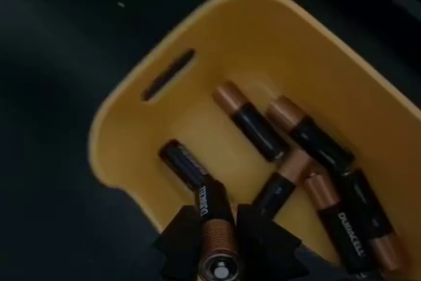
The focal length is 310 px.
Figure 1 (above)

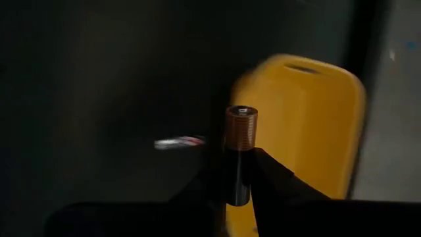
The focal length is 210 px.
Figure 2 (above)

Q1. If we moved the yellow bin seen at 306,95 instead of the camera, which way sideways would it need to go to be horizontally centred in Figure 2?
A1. left

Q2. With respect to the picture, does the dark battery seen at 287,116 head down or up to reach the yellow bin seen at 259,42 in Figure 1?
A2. up

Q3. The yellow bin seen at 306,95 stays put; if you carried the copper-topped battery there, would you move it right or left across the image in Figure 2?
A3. right

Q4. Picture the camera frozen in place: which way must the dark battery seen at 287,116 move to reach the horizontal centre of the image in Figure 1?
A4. left

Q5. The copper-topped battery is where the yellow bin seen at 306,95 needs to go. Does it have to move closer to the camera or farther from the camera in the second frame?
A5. closer

